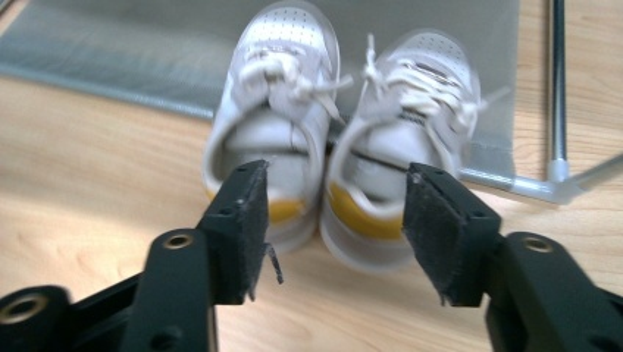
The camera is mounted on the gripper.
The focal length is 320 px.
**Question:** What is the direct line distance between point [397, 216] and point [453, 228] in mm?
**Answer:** 75 mm.

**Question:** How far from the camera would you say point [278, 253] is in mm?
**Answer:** 197 mm.

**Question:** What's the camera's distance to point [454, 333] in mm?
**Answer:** 178 mm.

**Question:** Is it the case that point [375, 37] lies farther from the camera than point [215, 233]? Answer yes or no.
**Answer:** Yes.

